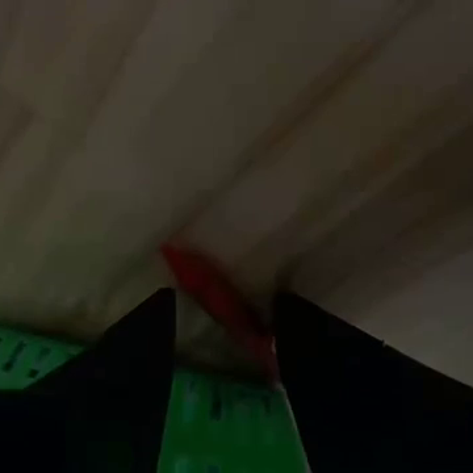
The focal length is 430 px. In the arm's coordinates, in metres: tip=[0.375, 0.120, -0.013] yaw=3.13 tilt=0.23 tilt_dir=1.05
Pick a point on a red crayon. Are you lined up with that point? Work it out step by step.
Red crayon: at (212, 297)
Spot straight below the gripper: (233, 314)
Gap right in the image ≈ -0.006 m
Gap up in the image ≈ 0.009 m
Image right, in the arm's axes = (cos(yaw), sin(yaw)) = (cos(3.13), sin(3.13)) = (-1.000, 0.012)
Image up, in the arm's axes = (-sin(yaw), cos(yaw)) = (-0.012, -1.000)
Move = gap right × image right + gap up × image up = -0.006 × (-1.000, 0.012) + 0.009 × (-0.012, -1.000) = (0.006, -0.009) m
Goal = tip + move = (0.375, 0.120) + (0.006, -0.009) = (0.381, 0.111) m
Distance to move = √(0.006² + (-0.009)²) = 0.011 m
Lined up (within 0.02 m)? 0.011 < 0.02, so yes
